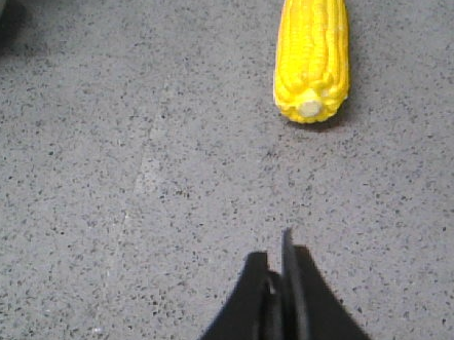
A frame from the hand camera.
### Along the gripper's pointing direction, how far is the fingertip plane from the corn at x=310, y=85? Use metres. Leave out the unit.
0.208

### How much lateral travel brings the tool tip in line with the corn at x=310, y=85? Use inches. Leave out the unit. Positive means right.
0.8

